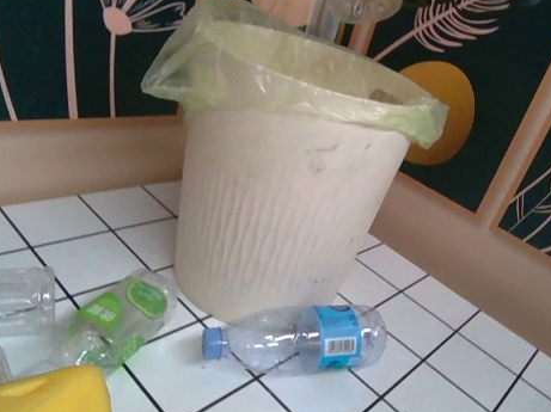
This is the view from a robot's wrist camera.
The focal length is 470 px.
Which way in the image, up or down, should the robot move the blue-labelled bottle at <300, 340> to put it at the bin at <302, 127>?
up
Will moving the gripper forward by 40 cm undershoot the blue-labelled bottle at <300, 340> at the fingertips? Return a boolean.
false
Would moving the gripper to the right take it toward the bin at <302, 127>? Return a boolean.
false
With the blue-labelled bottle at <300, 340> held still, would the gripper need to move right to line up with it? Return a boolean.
false
